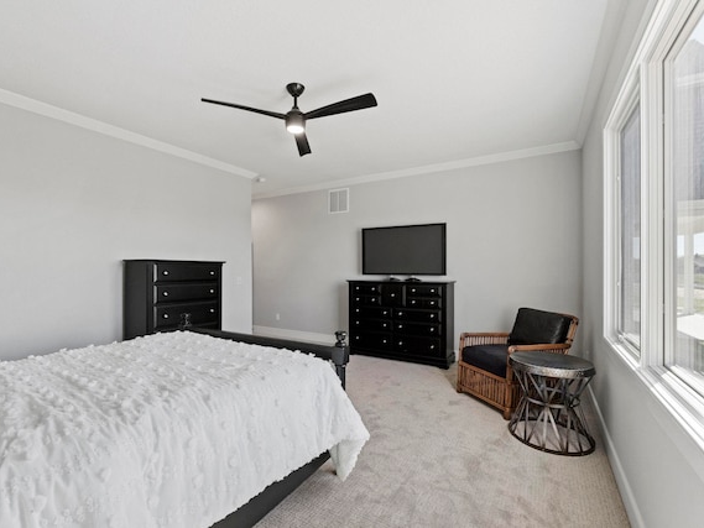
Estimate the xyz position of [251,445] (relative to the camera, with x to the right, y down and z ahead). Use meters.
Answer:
(-0.43, 0.77, 1.52)

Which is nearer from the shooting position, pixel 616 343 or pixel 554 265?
pixel 616 343

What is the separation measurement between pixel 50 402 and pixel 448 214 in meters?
4.44

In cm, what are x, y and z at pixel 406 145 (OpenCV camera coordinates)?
(62, -136, 413)

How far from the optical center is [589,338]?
347 centimetres

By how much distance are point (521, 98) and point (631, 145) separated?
1.02m

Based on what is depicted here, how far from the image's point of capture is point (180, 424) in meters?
1.32

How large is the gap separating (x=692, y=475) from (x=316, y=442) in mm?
1450

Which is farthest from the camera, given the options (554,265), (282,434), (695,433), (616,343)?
(554,265)

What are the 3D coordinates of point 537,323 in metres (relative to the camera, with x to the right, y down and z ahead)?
(1.77, 0.57, 3.45)

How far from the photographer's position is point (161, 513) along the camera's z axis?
1200mm

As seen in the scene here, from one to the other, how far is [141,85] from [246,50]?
1070 millimetres

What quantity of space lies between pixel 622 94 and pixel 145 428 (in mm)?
2967

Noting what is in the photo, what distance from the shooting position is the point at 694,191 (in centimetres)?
142

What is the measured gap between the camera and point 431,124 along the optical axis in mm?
3534

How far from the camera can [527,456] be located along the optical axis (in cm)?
236

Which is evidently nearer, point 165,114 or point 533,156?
point 165,114

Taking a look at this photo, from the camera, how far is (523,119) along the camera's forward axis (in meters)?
3.46

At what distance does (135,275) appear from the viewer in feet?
11.8

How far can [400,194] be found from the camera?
522 centimetres

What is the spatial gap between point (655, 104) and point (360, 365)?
12.1 ft

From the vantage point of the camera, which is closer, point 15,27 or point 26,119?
point 15,27

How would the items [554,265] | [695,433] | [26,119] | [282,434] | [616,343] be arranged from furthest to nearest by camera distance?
[554,265]
[26,119]
[616,343]
[282,434]
[695,433]
